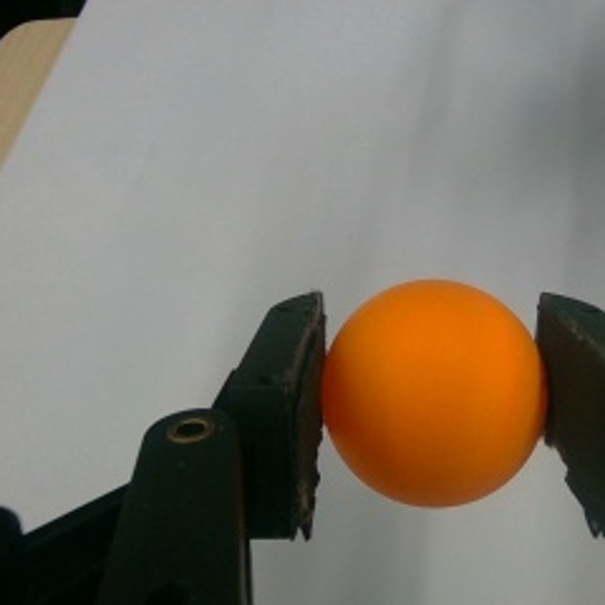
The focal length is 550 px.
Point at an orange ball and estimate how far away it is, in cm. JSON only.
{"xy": [432, 389], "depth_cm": 7.4}
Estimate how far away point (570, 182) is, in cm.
26.7
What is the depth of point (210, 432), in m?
0.063
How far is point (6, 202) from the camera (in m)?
0.337
